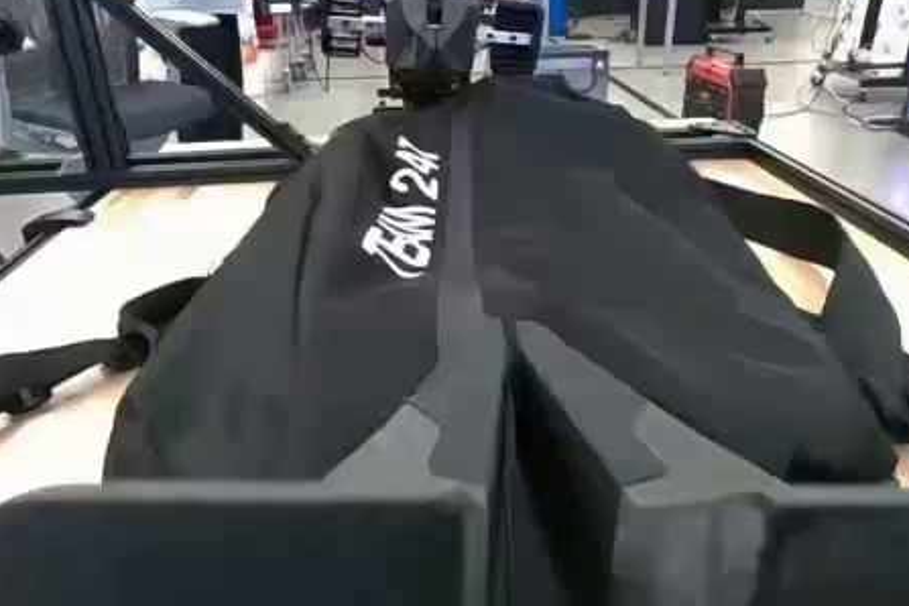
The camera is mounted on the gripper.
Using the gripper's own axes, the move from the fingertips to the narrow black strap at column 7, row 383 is 26 cm to the left, 15 cm down and 22 cm forward.
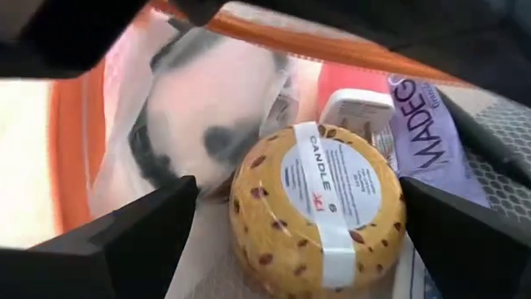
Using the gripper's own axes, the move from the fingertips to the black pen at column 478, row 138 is 9 cm to the right, 1 cm up and 4 cm forward.
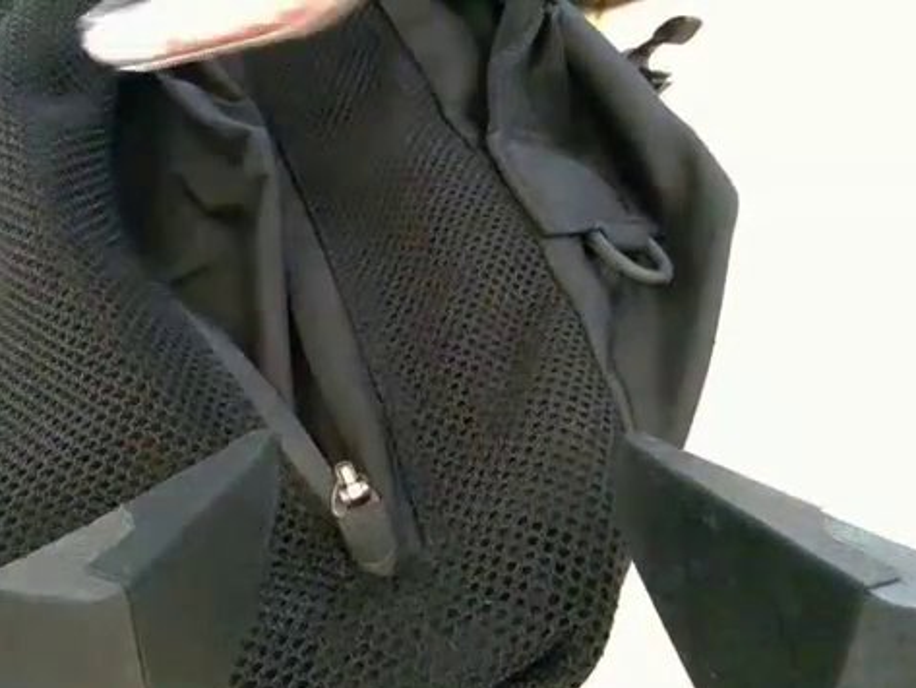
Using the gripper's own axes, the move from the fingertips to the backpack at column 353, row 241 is 2 cm to the left, 3 cm up and 8 cm forward.
